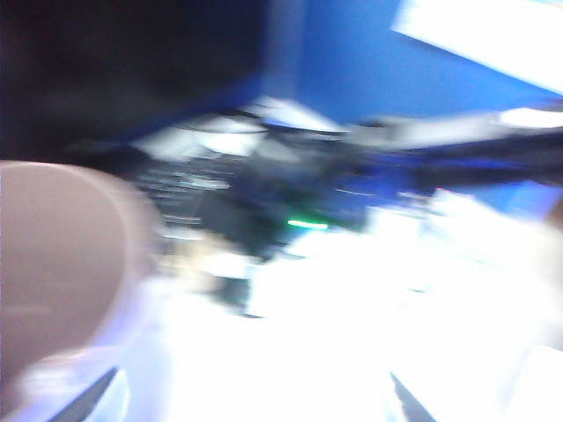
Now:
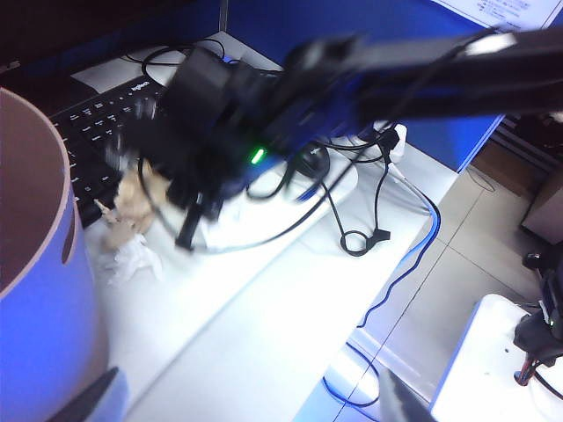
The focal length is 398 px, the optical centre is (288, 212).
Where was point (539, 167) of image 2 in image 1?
out of view
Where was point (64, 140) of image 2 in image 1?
hidden
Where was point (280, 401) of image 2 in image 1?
out of view
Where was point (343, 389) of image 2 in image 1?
out of view
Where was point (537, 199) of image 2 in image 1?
out of view
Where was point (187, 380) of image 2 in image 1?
out of view
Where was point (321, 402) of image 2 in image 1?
out of view
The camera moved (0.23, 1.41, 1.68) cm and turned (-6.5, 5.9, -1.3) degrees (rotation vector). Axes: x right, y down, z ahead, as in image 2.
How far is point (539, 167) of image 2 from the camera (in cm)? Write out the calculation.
Match in image 1: out of view, so can't triangulate
Depth by eye ≈ 219.5 cm
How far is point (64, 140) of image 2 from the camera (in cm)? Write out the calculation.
Match in image 1: hidden, so can't triangulate
Depth by eye ≈ 51.4 cm
